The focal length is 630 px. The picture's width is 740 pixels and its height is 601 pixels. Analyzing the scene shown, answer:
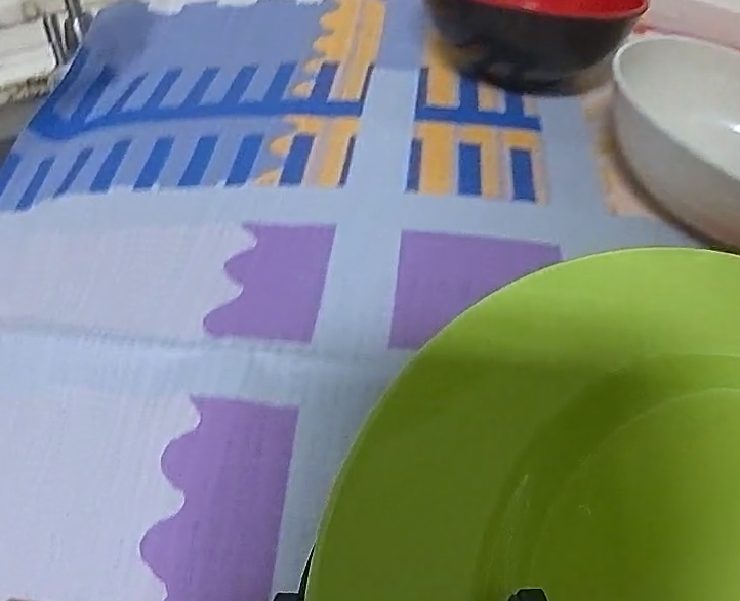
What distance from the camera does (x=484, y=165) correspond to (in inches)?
10.50

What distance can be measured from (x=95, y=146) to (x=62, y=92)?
2.12 inches

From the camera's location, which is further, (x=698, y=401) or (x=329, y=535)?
(x=698, y=401)

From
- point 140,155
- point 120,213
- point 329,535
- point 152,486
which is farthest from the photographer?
point 140,155

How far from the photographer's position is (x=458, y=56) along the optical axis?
33.8cm

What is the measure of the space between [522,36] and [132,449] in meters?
0.230

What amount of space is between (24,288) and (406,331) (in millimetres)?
157

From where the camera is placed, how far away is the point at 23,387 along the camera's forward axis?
197mm

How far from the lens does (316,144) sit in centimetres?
27.8

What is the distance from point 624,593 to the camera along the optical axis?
0.116 metres

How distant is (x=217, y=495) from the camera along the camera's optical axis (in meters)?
0.167

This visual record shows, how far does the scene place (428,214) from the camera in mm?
245

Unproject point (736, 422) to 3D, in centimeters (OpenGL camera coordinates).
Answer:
(9.7, -2.8, -14.4)

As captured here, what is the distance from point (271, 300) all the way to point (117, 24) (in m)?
0.252

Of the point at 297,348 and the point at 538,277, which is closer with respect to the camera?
the point at 538,277

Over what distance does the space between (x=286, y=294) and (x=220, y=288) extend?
2.5cm

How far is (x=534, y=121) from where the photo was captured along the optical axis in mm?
292

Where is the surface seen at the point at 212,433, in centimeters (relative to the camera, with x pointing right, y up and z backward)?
(-4.7, -3.8, -18.1)

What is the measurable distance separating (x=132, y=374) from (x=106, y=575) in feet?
0.225

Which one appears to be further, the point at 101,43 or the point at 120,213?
the point at 101,43

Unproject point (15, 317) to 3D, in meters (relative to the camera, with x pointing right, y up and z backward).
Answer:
(-0.139, 0.000, -0.221)

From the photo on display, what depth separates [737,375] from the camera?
0.151 m

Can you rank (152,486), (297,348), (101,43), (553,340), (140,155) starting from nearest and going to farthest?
(553,340)
(152,486)
(297,348)
(140,155)
(101,43)
